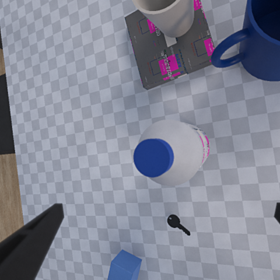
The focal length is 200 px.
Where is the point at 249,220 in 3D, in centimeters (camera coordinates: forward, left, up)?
(26.7, -14.7, -10.8)

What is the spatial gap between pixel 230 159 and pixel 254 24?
16.7 cm

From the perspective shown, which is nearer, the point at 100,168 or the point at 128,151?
the point at 128,151

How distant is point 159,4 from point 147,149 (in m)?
0.220

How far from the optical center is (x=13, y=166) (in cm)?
182.6

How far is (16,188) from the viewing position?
5.975 ft

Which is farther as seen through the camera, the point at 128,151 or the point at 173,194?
the point at 128,151

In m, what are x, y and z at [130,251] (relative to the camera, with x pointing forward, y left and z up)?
(0.340, 0.016, -0.190)

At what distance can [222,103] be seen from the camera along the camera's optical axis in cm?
27.7

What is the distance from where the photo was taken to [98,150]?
36.0 cm

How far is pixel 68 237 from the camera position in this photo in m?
0.393

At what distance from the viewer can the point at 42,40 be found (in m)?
0.407

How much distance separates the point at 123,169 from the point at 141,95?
0.418 feet

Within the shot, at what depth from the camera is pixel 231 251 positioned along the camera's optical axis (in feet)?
0.909

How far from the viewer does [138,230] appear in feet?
1.091

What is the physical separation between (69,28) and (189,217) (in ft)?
1.299
